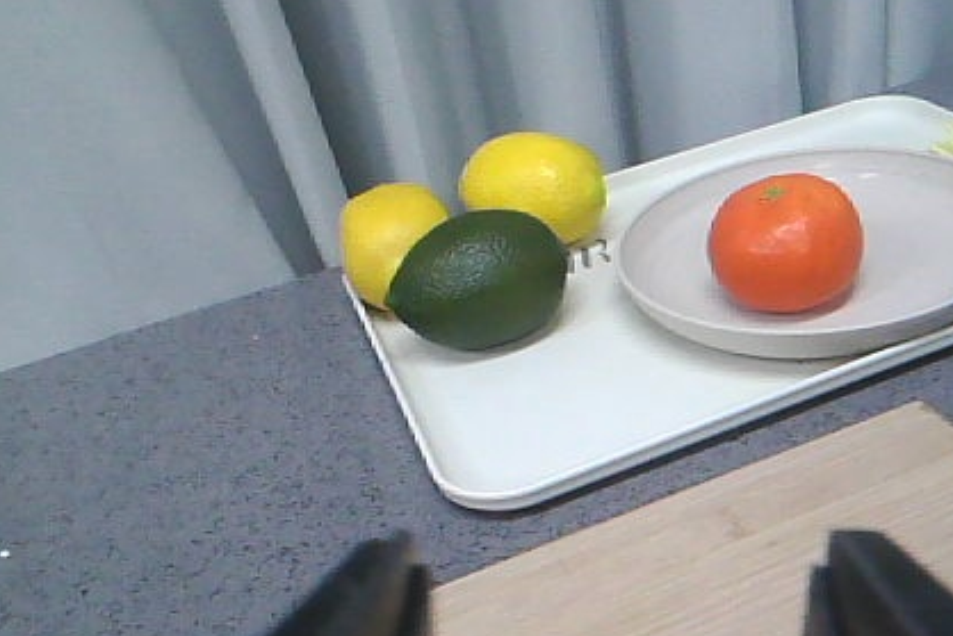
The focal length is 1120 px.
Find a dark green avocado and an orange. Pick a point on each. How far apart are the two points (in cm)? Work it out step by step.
Dark green avocado: at (479, 279), depth: about 50.9 cm
Orange: at (785, 242), depth: about 49.3 cm
Offset across the image: about 13.8 cm
Depth offset = 50.9 - 49.3 = 1.6 cm
Straight-line distance = sqrt(offset across the image^2 + depth offset^2) = sqrt(13.8^2 + 1.6^2) = 13.9 cm
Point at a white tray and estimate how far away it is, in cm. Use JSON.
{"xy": [571, 384], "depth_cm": 51.0}
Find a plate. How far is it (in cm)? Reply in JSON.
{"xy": [933, 258], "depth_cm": 55.7}
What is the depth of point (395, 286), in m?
0.52
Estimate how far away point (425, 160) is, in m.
0.67
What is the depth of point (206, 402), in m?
0.55
